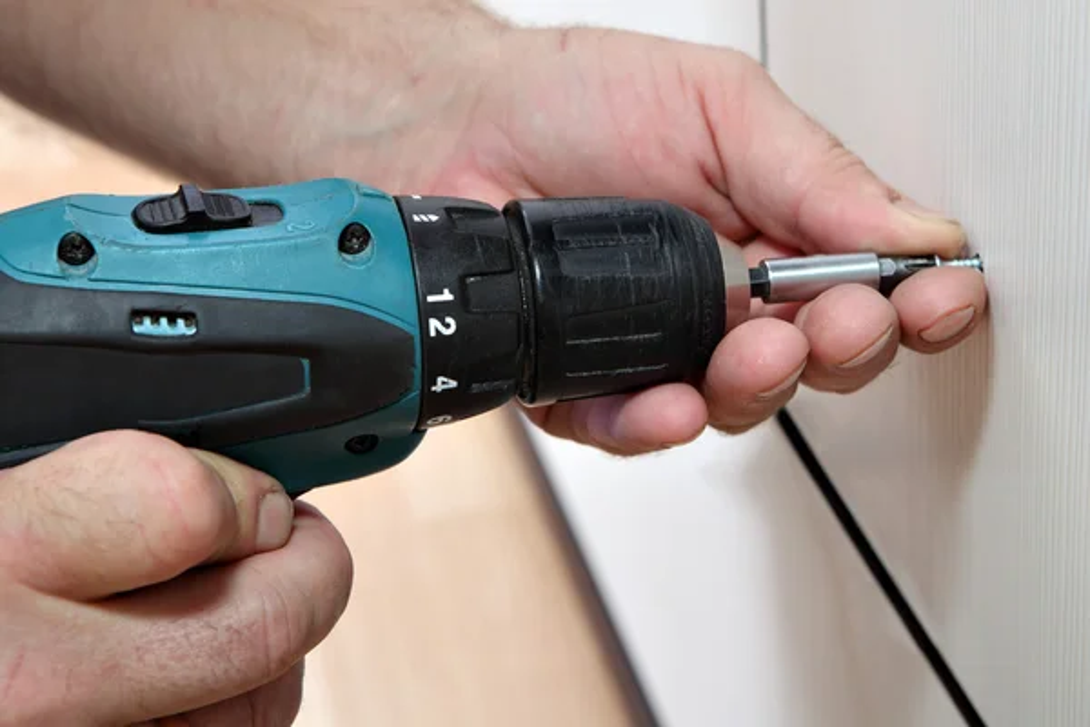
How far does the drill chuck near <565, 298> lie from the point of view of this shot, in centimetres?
48.5 centimetres.
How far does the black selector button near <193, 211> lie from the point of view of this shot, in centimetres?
45.7 centimetres.
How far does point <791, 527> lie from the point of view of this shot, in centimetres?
67.5 centimetres.
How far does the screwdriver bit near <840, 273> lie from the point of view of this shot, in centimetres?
50.6 centimetres.
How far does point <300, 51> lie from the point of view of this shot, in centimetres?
67.9 centimetres.
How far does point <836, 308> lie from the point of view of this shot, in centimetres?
49.9 centimetres.
